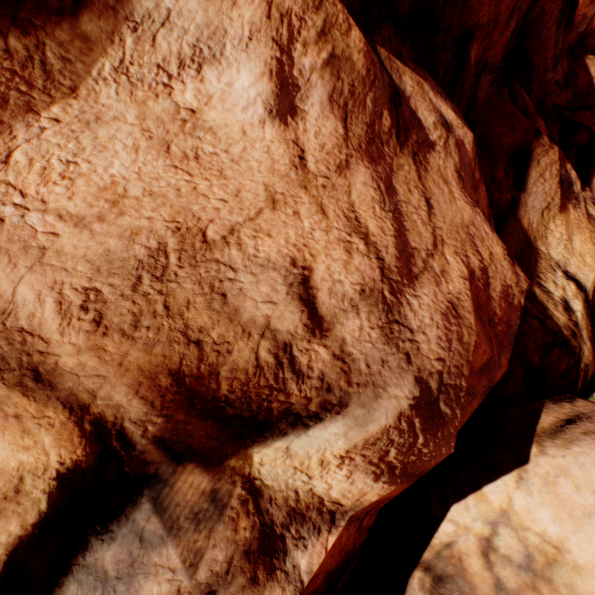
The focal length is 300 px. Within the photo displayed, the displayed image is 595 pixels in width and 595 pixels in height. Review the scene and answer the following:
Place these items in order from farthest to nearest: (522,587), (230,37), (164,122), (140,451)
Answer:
(522,587) → (230,37) → (164,122) → (140,451)

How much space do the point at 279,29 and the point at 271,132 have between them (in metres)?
0.90

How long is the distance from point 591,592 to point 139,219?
4292 millimetres

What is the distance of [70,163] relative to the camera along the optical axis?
1.83m

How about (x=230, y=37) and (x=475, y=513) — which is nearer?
(x=230, y=37)

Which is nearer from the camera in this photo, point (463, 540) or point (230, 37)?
point (230, 37)

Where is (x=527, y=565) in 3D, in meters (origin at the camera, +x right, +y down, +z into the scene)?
(2.02, 2.35, 2.61)

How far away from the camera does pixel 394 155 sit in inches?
118

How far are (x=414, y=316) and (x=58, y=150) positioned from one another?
2596 mm

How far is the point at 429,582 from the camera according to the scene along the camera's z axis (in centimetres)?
284

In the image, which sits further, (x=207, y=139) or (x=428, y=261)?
(x=428, y=261)

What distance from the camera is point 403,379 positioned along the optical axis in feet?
6.66

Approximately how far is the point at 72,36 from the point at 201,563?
366 centimetres

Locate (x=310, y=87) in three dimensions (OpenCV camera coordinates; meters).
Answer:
(0.12, -1.81, 2.57)

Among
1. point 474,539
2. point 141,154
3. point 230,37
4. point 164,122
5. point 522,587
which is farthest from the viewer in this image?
point 474,539

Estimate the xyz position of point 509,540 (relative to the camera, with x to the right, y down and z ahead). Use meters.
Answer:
(1.99, 2.28, 2.79)

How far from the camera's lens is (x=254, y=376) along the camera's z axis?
1.69 m

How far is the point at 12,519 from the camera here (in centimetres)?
164

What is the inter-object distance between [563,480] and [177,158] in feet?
14.7

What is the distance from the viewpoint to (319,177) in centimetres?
245

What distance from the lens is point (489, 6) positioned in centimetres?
457

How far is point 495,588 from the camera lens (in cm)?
261

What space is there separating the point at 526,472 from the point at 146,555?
3550 millimetres
